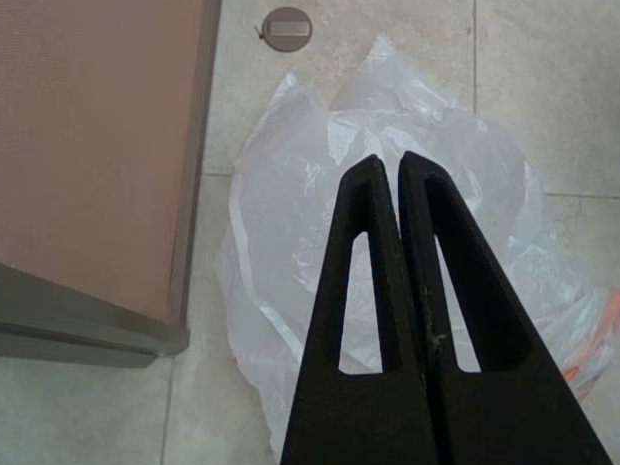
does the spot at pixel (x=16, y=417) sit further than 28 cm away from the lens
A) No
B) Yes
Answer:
B
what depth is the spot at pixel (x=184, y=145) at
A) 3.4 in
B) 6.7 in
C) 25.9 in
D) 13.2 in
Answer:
C
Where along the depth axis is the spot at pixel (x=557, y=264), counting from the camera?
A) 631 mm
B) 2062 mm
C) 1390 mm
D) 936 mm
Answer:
A
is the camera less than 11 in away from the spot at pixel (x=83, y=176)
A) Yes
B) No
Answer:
B
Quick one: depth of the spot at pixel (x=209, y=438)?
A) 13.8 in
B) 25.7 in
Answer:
B
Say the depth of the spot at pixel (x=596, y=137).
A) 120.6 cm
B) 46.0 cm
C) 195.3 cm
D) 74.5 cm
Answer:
D
